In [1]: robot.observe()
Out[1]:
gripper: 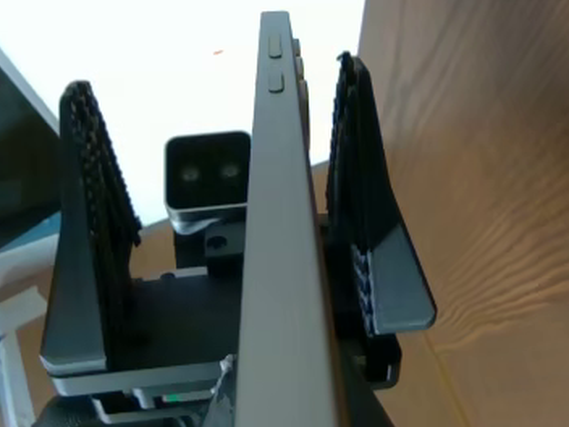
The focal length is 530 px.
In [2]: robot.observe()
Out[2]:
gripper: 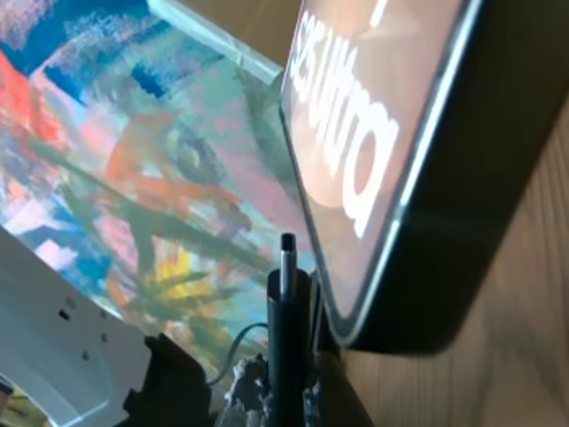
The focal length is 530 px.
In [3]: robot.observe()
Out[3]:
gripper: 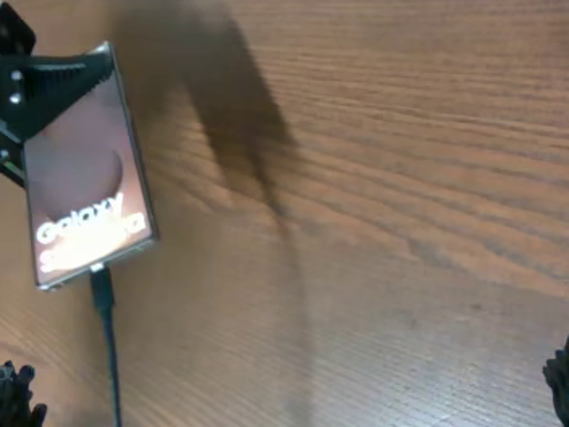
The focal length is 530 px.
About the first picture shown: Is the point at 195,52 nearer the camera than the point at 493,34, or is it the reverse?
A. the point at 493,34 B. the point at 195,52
A
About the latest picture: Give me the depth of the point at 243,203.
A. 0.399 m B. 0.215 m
A
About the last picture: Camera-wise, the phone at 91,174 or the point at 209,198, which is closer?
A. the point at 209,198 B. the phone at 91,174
B
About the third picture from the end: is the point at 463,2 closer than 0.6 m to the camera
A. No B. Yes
B
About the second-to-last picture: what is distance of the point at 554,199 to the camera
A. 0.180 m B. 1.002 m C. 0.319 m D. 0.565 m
C
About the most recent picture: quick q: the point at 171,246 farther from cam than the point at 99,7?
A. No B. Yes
A
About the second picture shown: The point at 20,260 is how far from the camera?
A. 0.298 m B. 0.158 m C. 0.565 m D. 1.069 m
A
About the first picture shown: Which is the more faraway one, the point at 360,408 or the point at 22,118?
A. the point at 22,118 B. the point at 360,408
A
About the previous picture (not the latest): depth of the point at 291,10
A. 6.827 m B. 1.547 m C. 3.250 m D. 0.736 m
D
